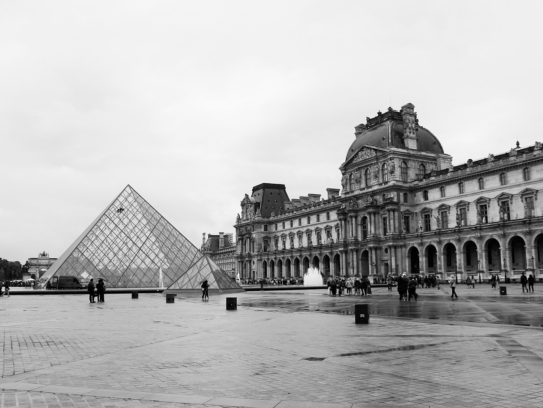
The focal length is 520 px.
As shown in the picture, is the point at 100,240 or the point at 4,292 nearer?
the point at 4,292

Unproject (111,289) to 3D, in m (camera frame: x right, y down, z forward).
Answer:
(-14.78, 7.86, 48.62)

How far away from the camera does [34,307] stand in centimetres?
2476

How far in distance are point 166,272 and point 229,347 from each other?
131ft

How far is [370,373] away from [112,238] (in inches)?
1845

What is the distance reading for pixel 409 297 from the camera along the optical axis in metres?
26.4

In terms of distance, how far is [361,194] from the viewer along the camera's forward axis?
7298 cm

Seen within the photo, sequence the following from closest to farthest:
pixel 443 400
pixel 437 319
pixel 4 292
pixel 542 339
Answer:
pixel 443 400 < pixel 542 339 < pixel 437 319 < pixel 4 292

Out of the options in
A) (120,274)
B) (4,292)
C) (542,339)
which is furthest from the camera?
(120,274)

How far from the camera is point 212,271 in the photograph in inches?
1591

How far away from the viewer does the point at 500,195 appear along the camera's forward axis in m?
56.0

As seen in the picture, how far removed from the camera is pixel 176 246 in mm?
50773

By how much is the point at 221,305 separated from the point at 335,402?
19.5 m

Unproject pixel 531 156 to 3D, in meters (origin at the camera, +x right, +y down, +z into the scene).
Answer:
(26.12, -4.75, 52.37)

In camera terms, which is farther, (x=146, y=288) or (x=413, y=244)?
(x=413, y=244)

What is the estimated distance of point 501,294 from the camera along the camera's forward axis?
30.0 meters

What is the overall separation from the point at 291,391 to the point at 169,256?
44396 millimetres

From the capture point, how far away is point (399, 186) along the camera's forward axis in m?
67.6

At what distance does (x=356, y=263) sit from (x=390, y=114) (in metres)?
21.0

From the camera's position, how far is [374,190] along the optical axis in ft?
230

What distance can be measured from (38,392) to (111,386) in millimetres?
881

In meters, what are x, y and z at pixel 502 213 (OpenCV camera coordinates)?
(24.63, 0.97, 55.54)

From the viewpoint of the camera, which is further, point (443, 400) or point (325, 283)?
point (325, 283)
